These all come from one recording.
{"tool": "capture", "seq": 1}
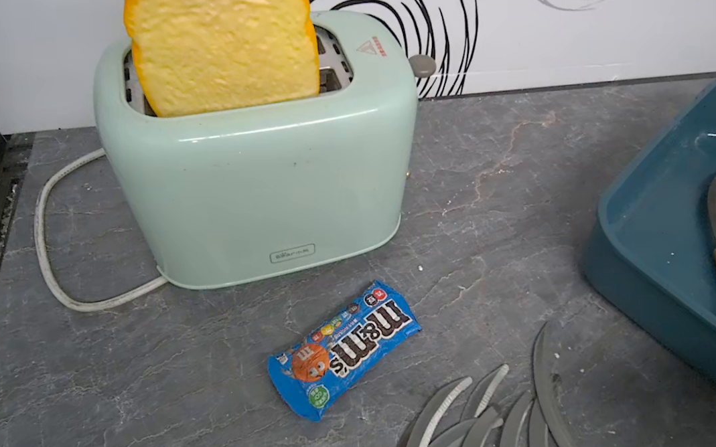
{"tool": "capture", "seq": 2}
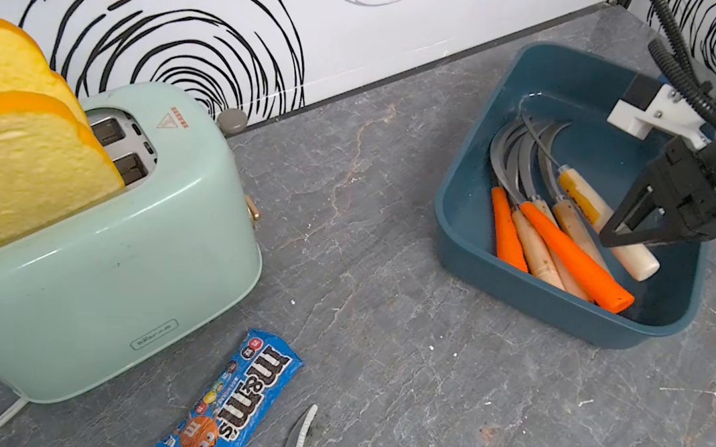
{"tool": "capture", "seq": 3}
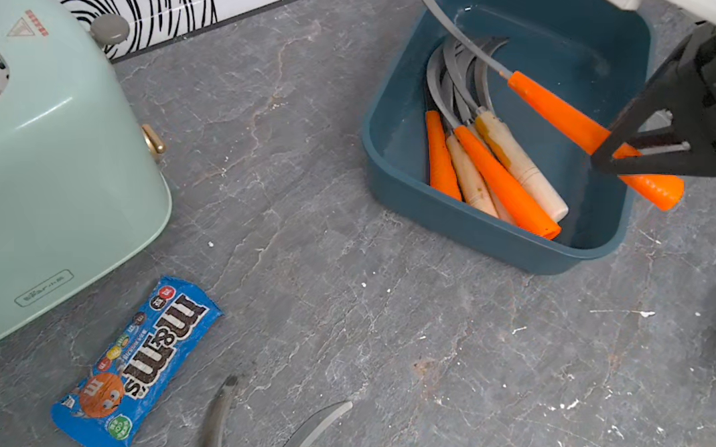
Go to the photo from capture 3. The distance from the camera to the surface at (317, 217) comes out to 0.438 m.
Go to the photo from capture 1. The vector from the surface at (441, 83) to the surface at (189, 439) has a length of 0.501 m.
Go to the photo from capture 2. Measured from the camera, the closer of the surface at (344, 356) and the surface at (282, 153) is the surface at (344, 356).
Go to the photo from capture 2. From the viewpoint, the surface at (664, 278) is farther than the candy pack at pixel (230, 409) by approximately 0.078 m.
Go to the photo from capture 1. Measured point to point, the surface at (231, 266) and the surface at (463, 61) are 0.411 m apart.
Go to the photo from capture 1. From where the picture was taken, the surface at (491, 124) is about 0.566 m away.
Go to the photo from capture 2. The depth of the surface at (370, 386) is 0.397 m.
